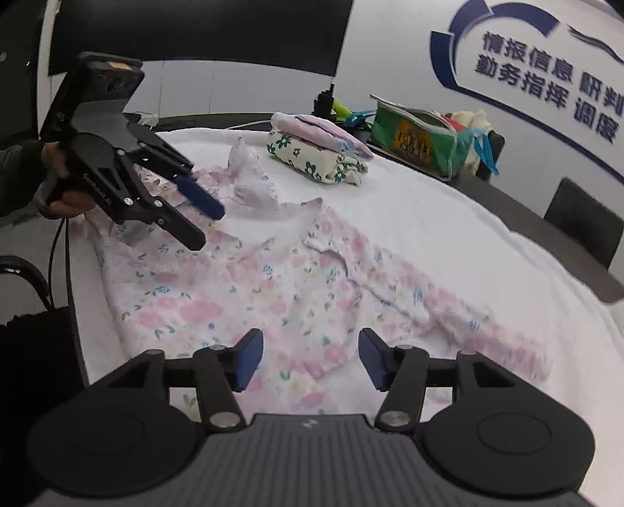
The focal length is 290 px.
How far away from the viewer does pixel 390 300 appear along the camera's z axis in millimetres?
257

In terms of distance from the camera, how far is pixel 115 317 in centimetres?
17.4

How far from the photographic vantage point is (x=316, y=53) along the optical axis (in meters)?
2.091

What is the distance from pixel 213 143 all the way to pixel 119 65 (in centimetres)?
38.1

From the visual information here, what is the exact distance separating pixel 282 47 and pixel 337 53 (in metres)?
0.646

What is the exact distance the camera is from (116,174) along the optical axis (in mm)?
177

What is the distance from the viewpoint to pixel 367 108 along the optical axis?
2642 mm

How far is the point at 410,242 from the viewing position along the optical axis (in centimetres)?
35.9

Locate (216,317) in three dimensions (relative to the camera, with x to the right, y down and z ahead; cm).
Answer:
(-6.9, 4.0, 20.0)

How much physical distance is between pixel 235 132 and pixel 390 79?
106.84 inches

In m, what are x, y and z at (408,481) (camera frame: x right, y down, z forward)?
(0.016, 0.037, 0.036)

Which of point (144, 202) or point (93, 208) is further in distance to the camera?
point (93, 208)

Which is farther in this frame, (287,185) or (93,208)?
(287,185)

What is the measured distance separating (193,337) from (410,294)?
200 mm

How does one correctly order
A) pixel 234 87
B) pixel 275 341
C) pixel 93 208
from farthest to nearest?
1. pixel 234 87
2. pixel 93 208
3. pixel 275 341

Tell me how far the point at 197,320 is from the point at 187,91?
6.892 feet

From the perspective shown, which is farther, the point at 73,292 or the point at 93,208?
the point at 93,208

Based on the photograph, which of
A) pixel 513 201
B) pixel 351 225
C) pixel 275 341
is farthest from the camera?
pixel 513 201

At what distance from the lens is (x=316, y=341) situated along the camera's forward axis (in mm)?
203

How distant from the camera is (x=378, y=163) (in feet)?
2.032

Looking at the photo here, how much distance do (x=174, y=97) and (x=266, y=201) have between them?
191.3 cm

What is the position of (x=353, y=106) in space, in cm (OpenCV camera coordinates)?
(44.2, -161.6, 264.8)

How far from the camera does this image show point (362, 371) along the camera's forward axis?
0.188m
